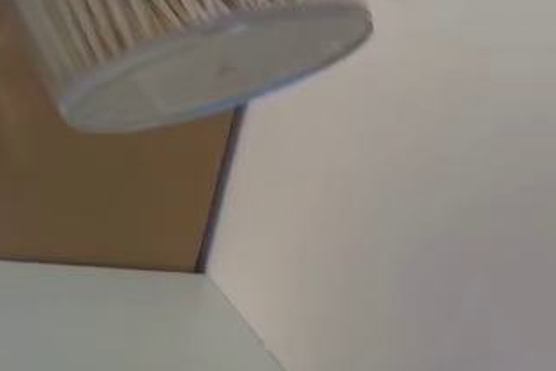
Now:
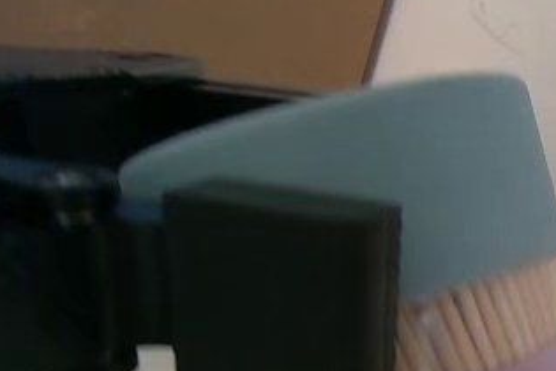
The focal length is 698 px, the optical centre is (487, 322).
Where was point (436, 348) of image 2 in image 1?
moved
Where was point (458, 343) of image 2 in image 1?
moved
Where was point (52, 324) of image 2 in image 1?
on the gripper
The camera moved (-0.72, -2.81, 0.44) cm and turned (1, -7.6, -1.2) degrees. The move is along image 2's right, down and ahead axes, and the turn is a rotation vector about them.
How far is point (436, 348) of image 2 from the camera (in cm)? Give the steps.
Same point in image 1: it moved, so can't triangulate
Depth ≈ 8.7 cm
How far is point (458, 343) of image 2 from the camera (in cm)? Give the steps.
Same point in image 1: it moved, so can't triangulate
Depth ≈ 8.9 cm
